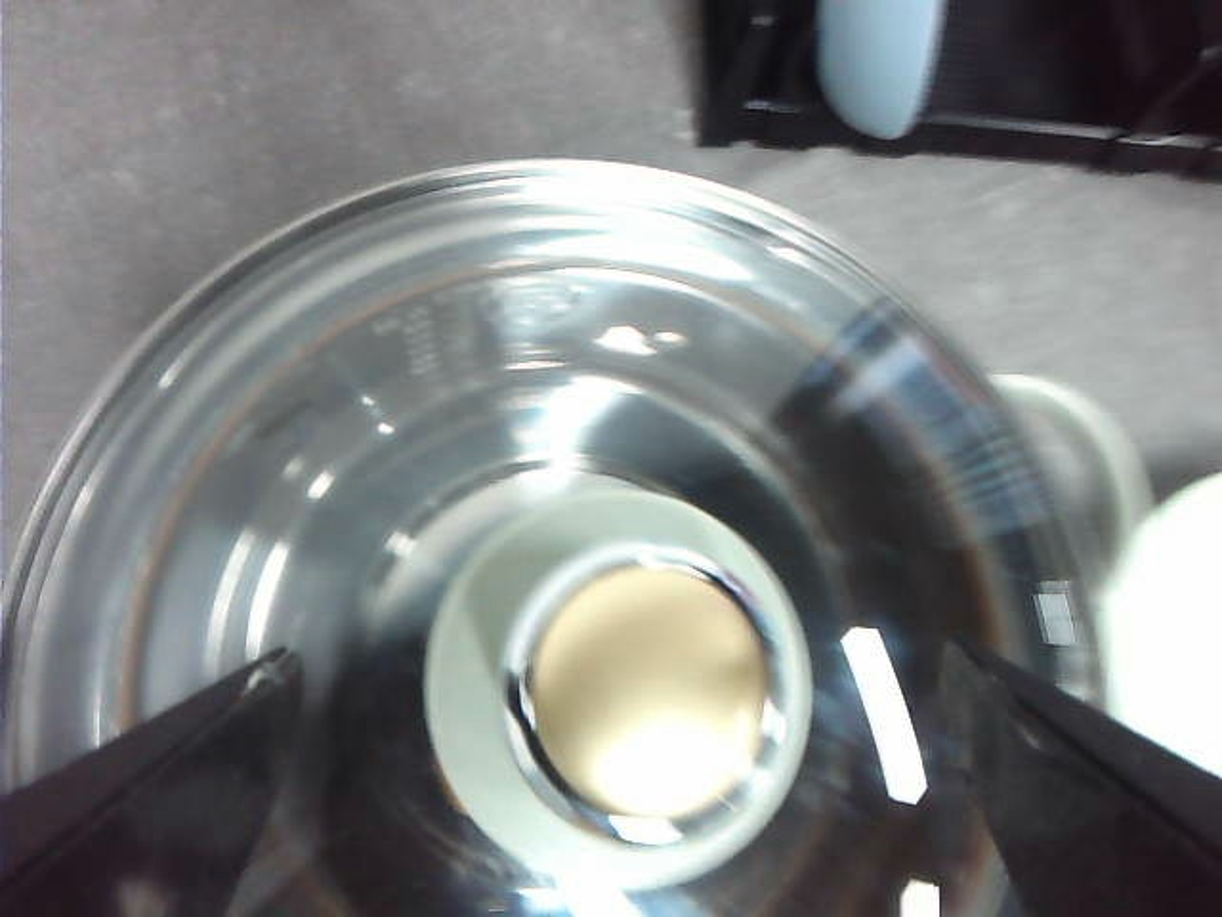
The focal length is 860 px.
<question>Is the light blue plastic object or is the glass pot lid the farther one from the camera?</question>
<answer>The light blue plastic object, by depth.</answer>
